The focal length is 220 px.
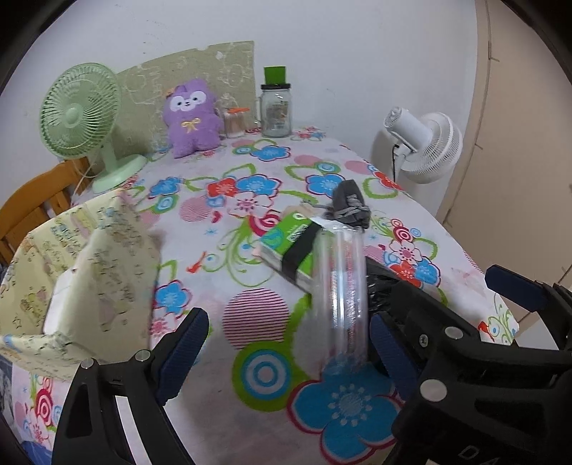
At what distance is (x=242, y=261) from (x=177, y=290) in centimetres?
7.5

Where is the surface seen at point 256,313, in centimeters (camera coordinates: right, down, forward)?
(-2.7, 5.5, 18.2)

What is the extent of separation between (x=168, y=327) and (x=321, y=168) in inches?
13.25

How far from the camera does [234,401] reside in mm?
129

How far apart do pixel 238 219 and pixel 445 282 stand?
0.258 metres

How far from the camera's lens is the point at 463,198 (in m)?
0.914

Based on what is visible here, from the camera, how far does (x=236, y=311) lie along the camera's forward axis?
18.4 centimetres

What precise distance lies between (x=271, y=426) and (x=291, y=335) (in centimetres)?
7.6

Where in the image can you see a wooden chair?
(29, 211)

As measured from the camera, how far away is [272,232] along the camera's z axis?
0.655 ft

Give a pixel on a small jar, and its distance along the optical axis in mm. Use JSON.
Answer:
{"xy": [234, 121], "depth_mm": 487}

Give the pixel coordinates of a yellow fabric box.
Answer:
[89,271]

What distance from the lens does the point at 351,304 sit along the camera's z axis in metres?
0.143

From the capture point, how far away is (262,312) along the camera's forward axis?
0.601 ft

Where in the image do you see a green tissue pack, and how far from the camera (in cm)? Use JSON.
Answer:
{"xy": [291, 243], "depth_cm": 19.2}

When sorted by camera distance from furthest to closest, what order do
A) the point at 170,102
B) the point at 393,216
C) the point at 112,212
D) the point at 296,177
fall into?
the point at 170,102 > the point at 296,177 > the point at 393,216 > the point at 112,212

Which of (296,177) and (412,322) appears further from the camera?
(296,177)

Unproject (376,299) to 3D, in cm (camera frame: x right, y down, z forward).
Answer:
(6.6, 3.7, 15.2)

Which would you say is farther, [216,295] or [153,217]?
[153,217]

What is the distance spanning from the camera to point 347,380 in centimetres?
14.0

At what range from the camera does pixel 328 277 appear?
153 mm

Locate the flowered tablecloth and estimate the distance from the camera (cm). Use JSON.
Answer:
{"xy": [251, 404], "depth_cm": 12.9}

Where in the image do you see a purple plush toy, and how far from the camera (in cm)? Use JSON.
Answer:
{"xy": [191, 117], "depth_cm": 40.8}
